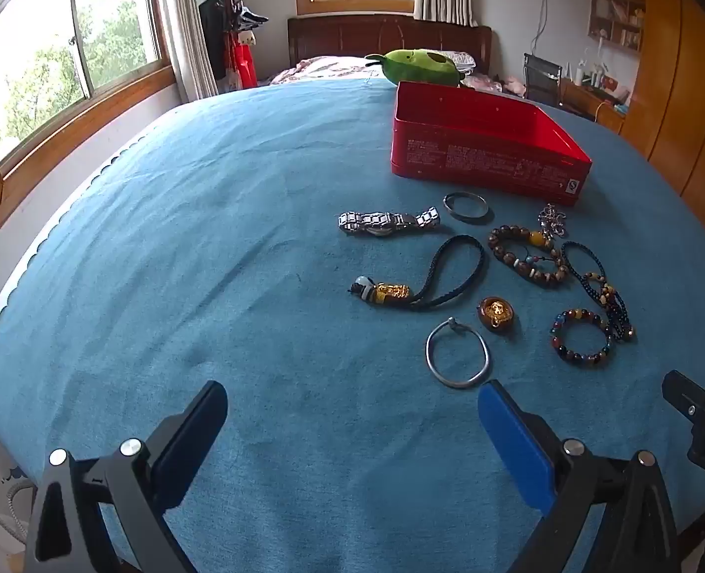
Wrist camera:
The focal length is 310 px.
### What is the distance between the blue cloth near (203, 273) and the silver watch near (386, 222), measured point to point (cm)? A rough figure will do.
roughly 17 cm

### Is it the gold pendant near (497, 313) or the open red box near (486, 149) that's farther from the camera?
the open red box

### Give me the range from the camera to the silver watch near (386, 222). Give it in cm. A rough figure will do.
roughly 27 cm

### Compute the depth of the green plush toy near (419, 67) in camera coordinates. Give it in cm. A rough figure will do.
roughly 55 cm

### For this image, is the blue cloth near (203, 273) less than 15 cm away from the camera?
no

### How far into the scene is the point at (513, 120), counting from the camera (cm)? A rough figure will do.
roughly 43 cm

